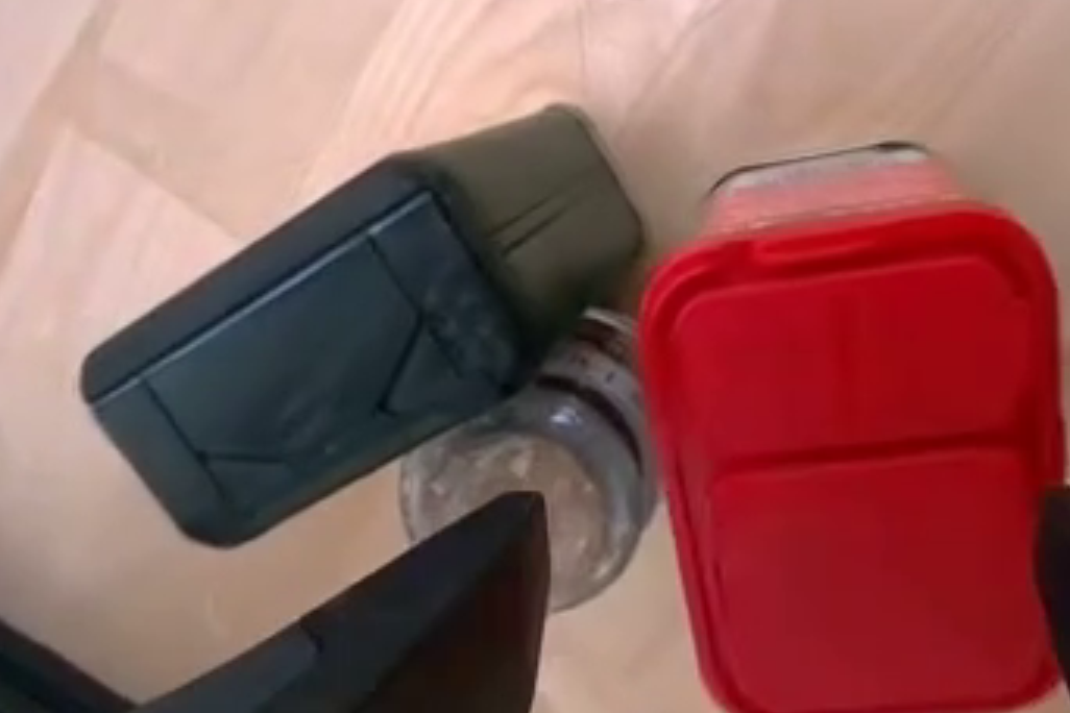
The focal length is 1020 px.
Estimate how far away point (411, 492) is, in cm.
15.4
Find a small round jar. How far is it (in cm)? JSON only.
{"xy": [552, 467], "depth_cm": 15.0}
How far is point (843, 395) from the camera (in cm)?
11.5
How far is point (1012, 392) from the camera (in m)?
0.11
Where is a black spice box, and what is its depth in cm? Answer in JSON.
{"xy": [351, 354], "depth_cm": 11.9}
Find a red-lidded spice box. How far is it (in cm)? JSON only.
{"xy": [858, 467], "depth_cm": 11.7}
